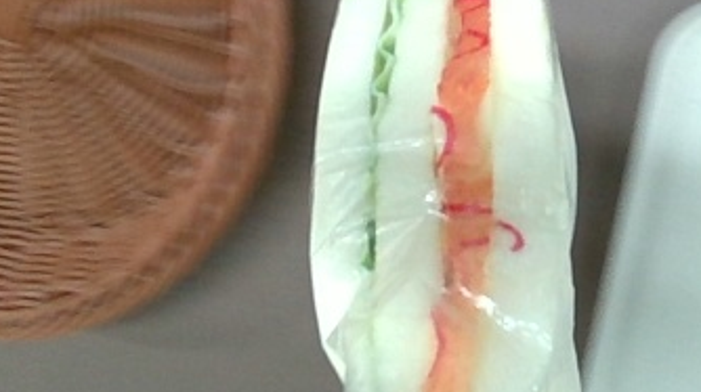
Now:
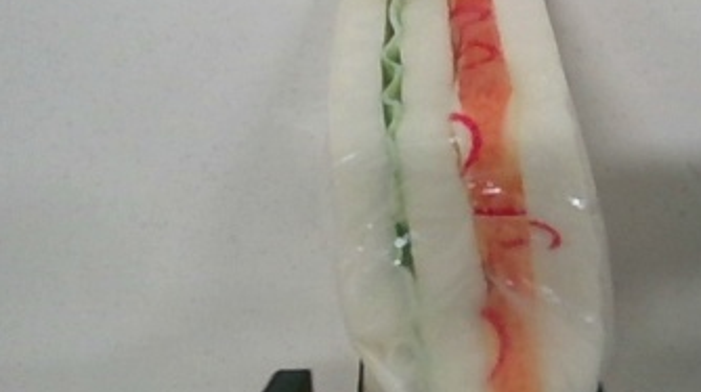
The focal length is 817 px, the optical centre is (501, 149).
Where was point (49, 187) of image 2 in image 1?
out of view
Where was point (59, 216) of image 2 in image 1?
out of view
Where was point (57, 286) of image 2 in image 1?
out of view
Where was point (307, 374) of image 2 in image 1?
on the gripper
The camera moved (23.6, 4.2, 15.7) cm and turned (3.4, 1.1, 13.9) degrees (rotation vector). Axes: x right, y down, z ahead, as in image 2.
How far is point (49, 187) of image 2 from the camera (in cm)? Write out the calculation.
Same point in image 1: out of view, so can't triangulate
Depth by eye ≈ 22.0 cm
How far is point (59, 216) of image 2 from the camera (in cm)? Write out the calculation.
Same point in image 1: out of view, so can't triangulate
Depth by eye ≈ 22.1 cm
